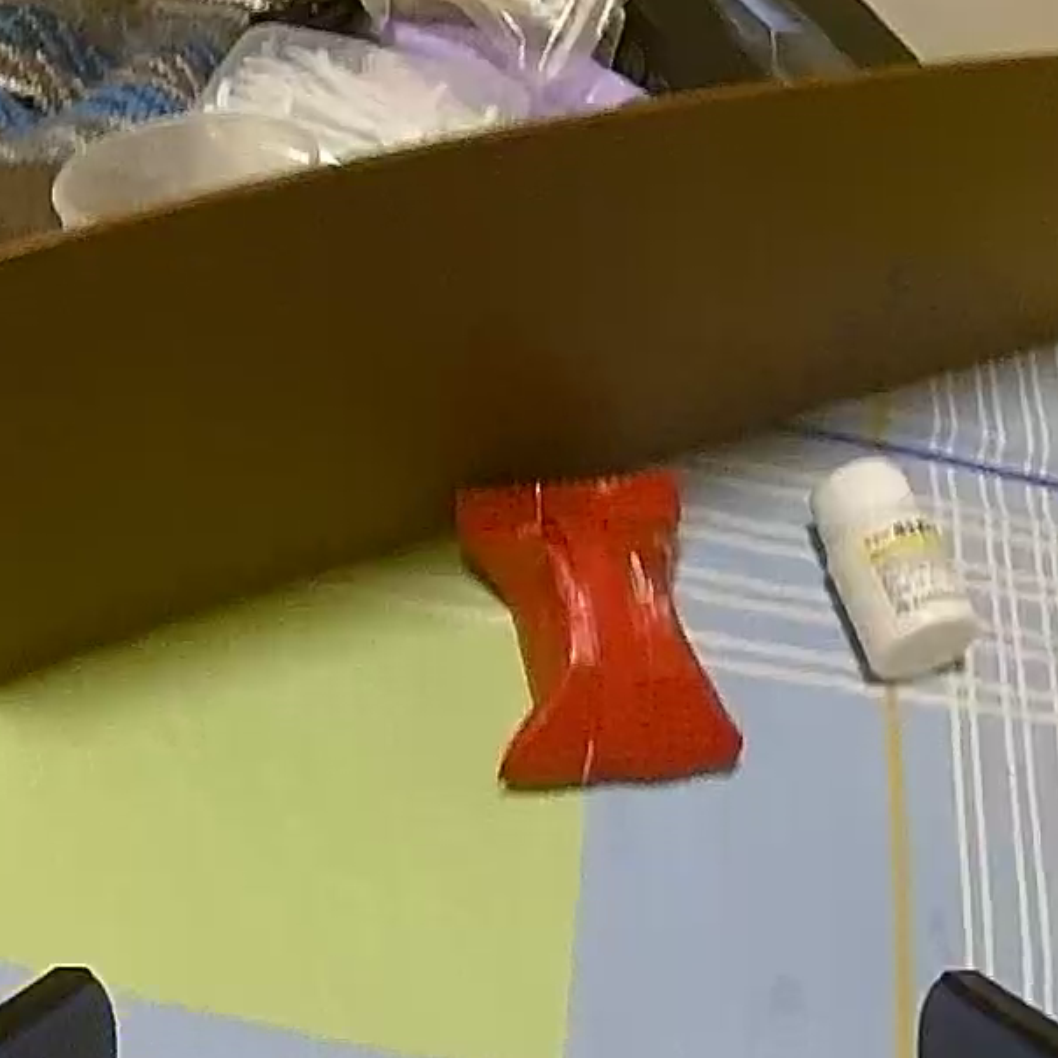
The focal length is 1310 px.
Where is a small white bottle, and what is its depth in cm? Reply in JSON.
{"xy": [888, 577], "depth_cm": 28.5}
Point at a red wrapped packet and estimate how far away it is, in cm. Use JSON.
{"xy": [599, 634], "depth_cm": 26.1}
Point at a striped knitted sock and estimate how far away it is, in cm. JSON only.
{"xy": [62, 65], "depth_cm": 32.5}
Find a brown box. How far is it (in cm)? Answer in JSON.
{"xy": [482, 380], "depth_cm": 25.1}
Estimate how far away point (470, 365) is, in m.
0.245
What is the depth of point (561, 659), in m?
0.263
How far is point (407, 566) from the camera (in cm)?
29.4
